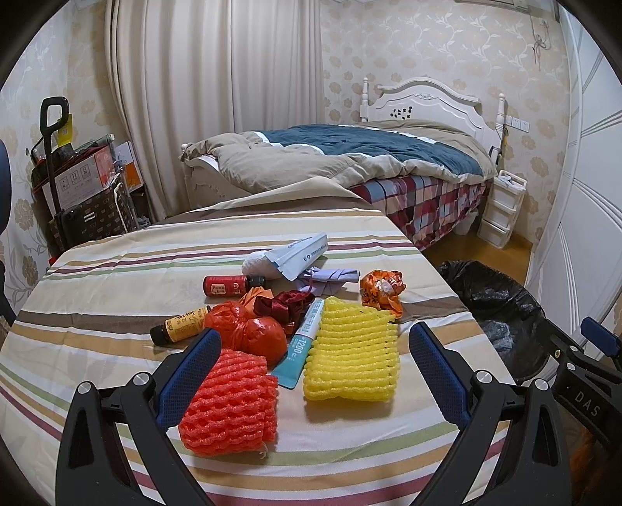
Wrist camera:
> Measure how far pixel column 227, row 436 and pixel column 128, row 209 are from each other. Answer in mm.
Approx. 1462 millimeters.
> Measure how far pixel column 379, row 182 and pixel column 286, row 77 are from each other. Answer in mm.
Approx. 1988 millimeters.
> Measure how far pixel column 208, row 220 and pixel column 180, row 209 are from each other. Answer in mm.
Approx. 1717 millimeters.
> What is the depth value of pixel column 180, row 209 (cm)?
Approx. 180.5 centimeters.
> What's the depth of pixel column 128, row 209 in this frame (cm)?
Approx. 106.8 centimeters.
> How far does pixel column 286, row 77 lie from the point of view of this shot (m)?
Approx. 1.810 meters.
